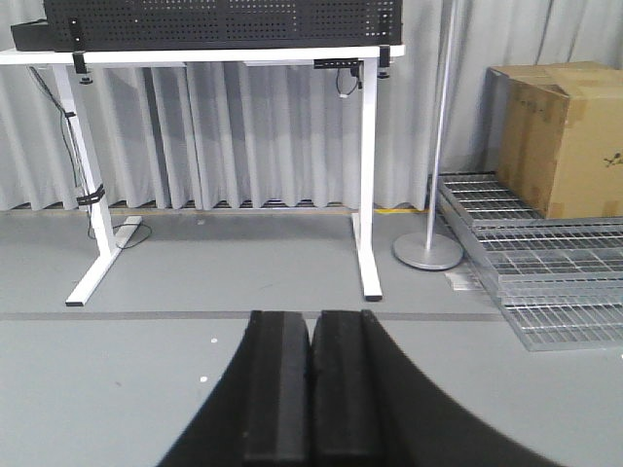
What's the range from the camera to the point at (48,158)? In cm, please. Close to 227.8 cm.
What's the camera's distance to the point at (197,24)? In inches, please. The camera is 53.5 in from the point at (197,24).
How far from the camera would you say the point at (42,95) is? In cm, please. Estimated at 212.0 cm.
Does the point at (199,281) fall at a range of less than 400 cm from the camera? Yes.
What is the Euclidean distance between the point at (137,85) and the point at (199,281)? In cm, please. My estimate is 92.0 cm.
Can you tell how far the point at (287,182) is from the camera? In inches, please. It's about 89.7 in away.
